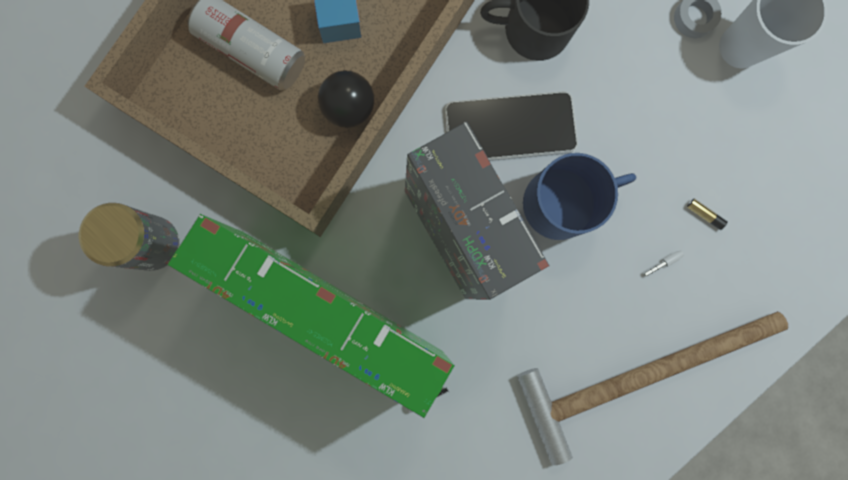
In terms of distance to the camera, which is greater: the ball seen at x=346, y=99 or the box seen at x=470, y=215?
The ball
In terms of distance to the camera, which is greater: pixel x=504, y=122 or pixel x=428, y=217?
Pixel x=504, y=122
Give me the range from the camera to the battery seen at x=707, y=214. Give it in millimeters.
828 mm
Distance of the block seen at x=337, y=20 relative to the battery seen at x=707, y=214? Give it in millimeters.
501 mm
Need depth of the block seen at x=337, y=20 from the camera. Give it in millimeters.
790 mm
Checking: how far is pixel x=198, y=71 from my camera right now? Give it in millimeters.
829 mm
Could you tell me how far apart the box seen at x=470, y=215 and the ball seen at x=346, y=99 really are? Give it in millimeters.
247 mm
